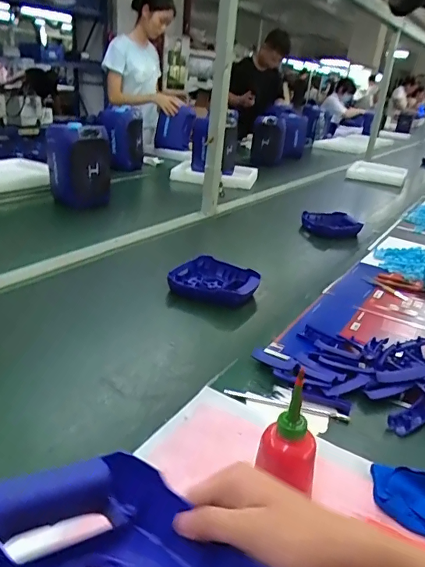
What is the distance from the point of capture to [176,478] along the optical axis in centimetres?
53.5

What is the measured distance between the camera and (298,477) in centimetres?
45.2

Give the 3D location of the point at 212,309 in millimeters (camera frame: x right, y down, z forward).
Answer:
(-1, 58, 996)

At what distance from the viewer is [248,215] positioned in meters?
1.519

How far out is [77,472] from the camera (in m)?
0.331

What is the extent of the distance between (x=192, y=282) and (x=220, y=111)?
25.33 inches

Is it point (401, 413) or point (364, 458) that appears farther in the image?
point (401, 413)

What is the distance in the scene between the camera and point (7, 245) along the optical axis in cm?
151.7

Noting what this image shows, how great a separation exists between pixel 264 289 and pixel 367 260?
0.425m

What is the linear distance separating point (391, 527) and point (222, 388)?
0.280 meters

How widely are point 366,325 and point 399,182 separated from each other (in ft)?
6.168

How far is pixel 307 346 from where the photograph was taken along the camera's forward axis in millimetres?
793

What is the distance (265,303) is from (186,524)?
0.746 m

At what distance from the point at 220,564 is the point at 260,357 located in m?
0.458

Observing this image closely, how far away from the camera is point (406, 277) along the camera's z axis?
3.780 feet

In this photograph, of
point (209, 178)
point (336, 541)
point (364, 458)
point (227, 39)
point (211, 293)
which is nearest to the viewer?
point (336, 541)

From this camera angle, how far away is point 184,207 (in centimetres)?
178.4

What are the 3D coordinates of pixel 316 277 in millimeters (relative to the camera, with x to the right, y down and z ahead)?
(357, -21, 1544)

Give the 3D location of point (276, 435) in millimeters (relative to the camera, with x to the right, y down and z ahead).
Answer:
(65, 155, 460)

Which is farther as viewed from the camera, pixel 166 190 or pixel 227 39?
pixel 166 190

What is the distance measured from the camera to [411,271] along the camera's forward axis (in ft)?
3.863

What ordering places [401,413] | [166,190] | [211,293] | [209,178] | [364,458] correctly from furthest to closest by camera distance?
[166,190] > [209,178] > [211,293] > [401,413] > [364,458]
